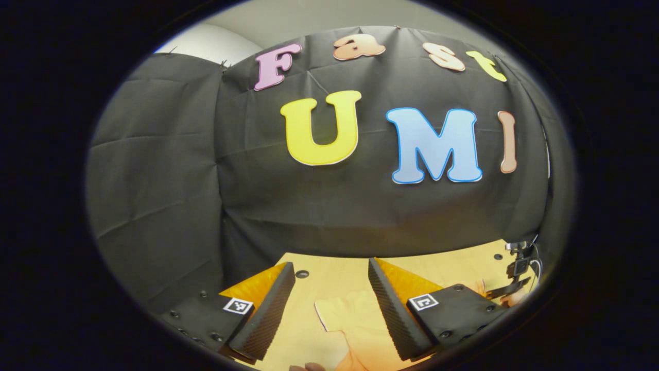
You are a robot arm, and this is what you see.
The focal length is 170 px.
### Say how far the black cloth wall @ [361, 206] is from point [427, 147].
Approximately 36.6cm

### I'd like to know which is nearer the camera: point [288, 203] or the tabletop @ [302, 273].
The tabletop @ [302, 273]

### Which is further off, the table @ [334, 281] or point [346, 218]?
Point [346, 218]

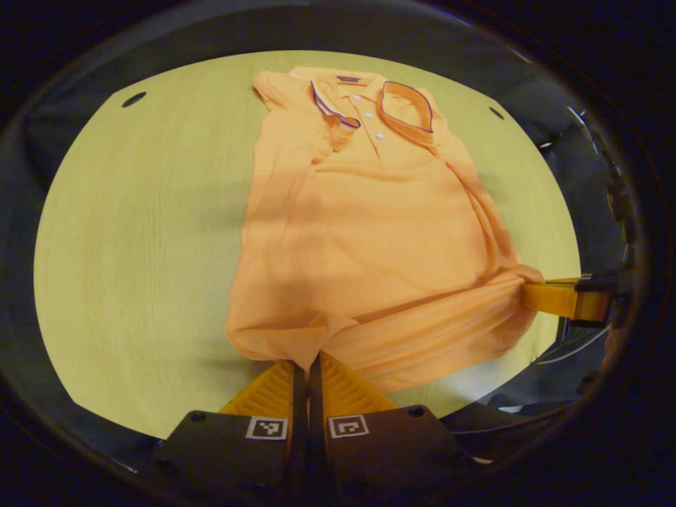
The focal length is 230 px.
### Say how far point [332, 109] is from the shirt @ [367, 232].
Approximately 20.0cm

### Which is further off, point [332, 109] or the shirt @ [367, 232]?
Point [332, 109]

